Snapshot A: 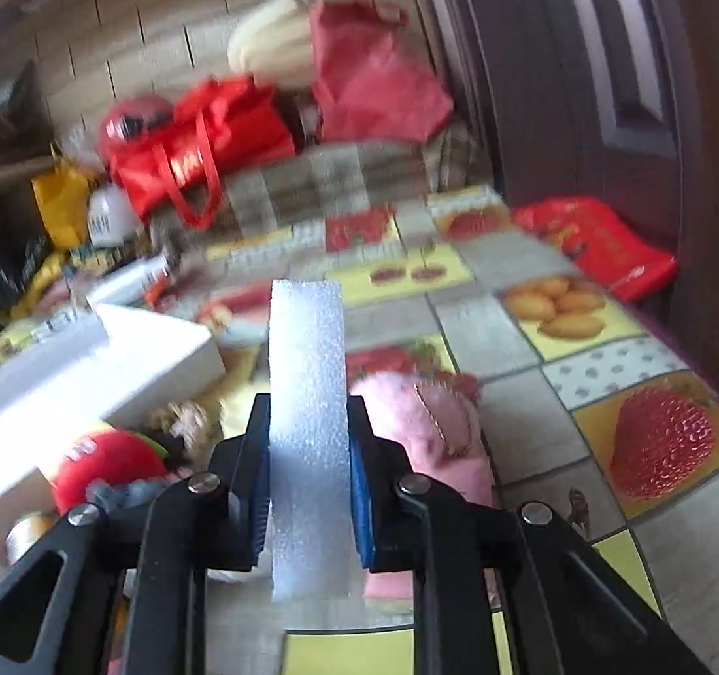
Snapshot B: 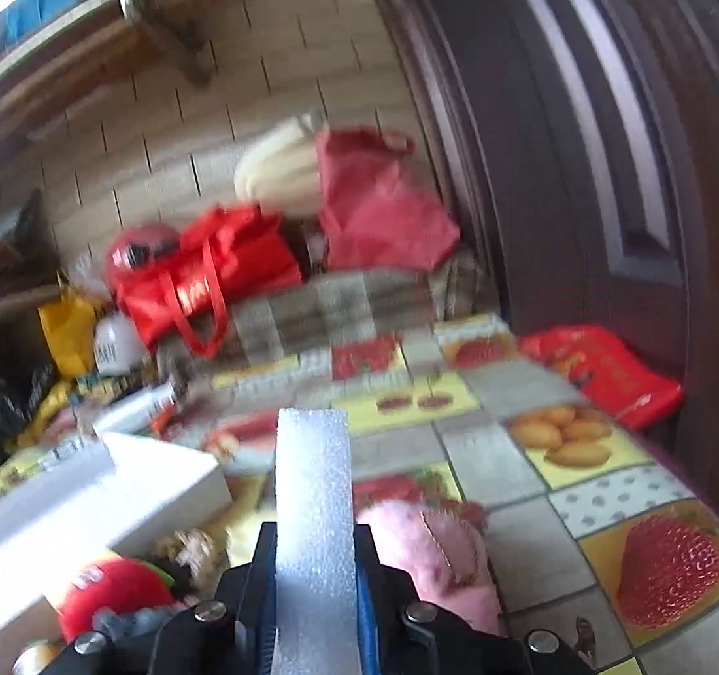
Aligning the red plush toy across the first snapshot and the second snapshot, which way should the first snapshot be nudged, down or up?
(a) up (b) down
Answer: b
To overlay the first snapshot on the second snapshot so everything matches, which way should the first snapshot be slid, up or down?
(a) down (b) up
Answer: a
